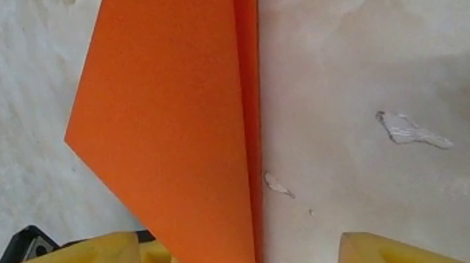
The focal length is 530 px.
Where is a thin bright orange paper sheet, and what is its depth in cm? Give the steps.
Pixel: (165, 113)
Endpoints: (88, 55), (257, 51)
Span in pixels = sqrt((257 - 88)^2 + (55 - 51)^2) = 169 px
Physical span: about 4.4 cm
Distance from the camera = focal length * physical span / span in pixels = 530 * 4.4 / 169 = 13.8 cm
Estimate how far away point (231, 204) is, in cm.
14.8
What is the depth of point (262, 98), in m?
0.15
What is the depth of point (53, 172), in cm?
33.1
